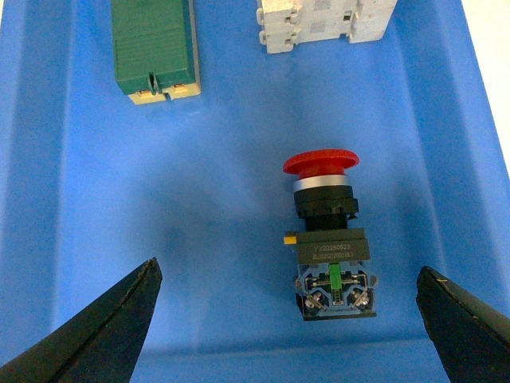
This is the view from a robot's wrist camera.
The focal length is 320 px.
- Is the green-topped block at (154, 48) less or more of a hazard to an arm working on the right side of the view than to one on the left?
- less
- Is it accurate to tell a viewer of this photo that the green-topped block at (154, 48) sits on the right side of the button at (331, 247)?
- no
